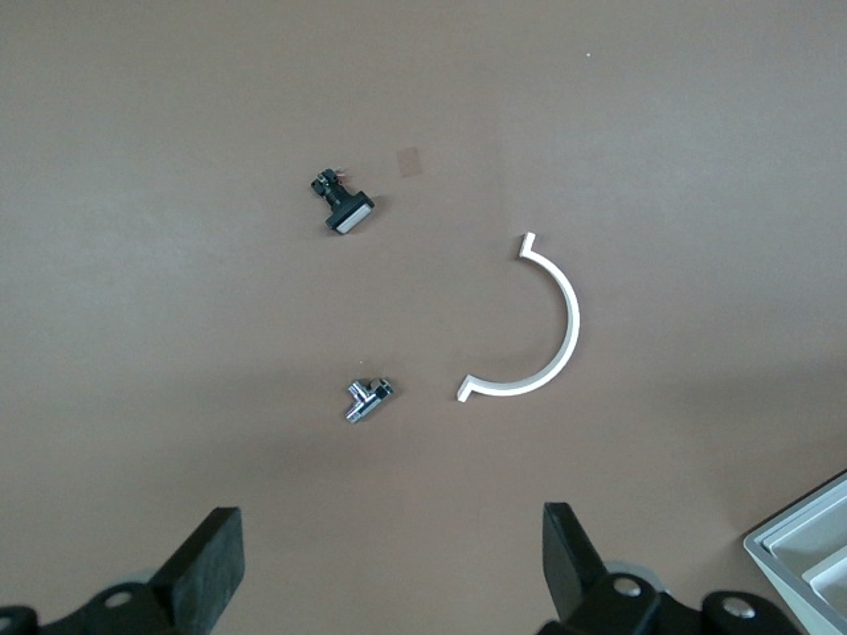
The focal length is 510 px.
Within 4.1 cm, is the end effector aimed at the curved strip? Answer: no
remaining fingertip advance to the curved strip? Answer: 39.1 cm
